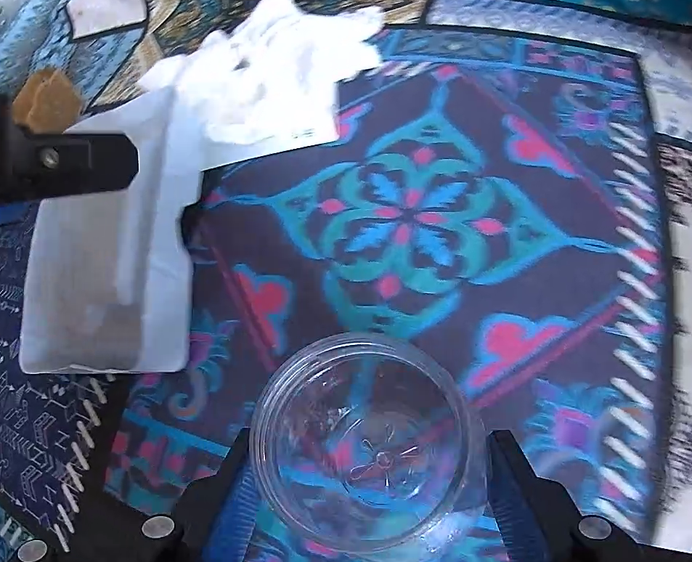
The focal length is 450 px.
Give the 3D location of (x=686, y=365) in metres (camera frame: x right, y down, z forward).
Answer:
(0.112, 0.025, 0.114)

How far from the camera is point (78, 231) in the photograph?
0.481ft

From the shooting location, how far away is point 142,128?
15.5cm

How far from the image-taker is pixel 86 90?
11.49 inches

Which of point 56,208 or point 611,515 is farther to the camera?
point 56,208

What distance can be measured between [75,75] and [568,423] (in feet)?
1.418

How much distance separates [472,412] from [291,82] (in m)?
0.153

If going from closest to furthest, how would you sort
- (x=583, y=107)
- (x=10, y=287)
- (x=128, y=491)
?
1. (x=128, y=491)
2. (x=583, y=107)
3. (x=10, y=287)

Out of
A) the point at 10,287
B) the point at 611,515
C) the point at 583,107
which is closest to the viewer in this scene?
the point at 611,515

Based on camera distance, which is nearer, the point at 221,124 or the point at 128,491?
the point at 128,491

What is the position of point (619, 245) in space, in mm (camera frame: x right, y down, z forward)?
(97, -15, 139)

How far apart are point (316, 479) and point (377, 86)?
17.4 cm

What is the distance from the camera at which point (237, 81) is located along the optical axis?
18.4 centimetres

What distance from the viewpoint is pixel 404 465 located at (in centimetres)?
11.4

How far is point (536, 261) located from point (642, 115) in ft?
0.337

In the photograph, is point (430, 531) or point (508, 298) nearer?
point (430, 531)

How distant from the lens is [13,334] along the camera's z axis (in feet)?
0.631

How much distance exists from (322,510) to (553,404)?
7.6 centimetres

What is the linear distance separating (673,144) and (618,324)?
0.098 metres

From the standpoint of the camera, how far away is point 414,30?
22.0 cm

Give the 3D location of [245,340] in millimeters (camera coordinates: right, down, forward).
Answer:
(-36, 21, 155)

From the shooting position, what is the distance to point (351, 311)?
15.1cm

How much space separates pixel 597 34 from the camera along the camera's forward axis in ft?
0.637
